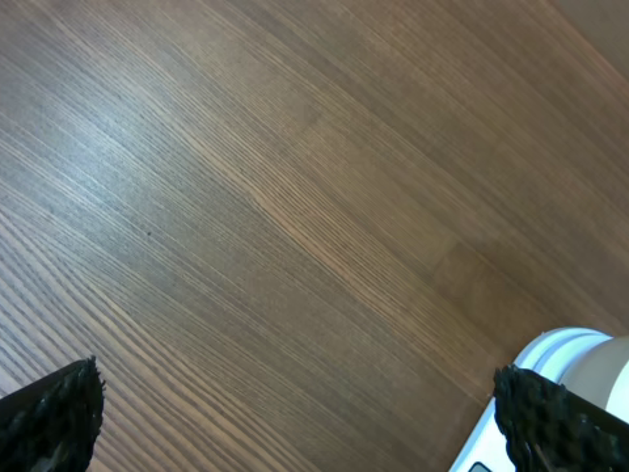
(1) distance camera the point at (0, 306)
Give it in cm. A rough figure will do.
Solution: 28
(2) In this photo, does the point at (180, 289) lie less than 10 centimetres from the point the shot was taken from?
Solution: No
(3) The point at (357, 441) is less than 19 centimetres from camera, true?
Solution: No
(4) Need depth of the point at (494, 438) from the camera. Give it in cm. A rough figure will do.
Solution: 34
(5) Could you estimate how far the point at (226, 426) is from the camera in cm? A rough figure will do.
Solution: 31
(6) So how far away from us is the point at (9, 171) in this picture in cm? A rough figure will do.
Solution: 30
